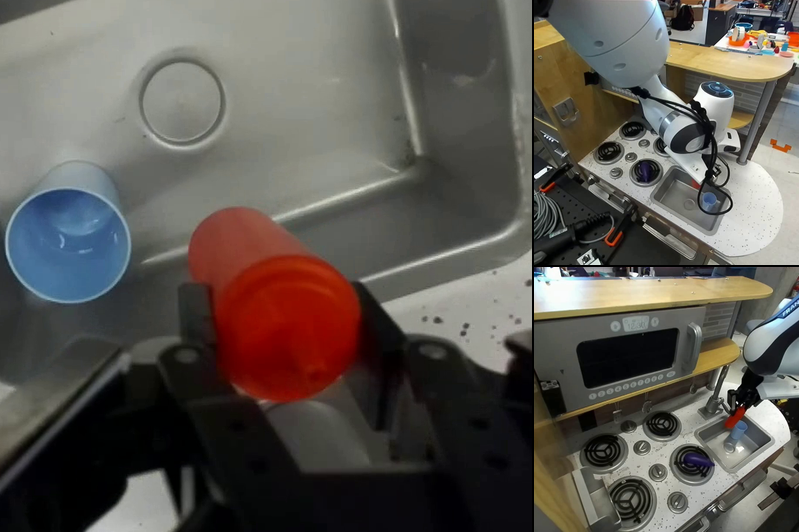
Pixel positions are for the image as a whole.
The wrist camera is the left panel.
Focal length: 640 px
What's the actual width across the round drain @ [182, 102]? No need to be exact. Maybe 0.04 metres.
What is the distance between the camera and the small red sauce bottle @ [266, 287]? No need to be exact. Its depth is about 0.14 metres.
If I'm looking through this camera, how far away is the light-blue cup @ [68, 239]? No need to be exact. Close to 0.29 metres.
